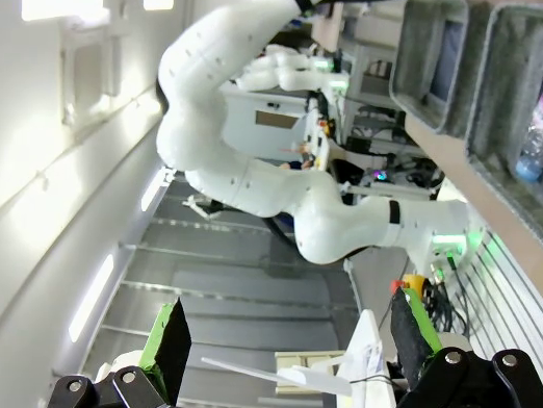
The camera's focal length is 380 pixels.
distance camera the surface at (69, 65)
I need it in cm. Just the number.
228.1
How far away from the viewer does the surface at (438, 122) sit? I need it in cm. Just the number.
63.1
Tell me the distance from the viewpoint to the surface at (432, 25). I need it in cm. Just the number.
68.9
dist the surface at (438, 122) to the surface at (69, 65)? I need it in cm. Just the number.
251.7
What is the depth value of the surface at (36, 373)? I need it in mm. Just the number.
2062
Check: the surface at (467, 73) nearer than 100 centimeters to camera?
yes
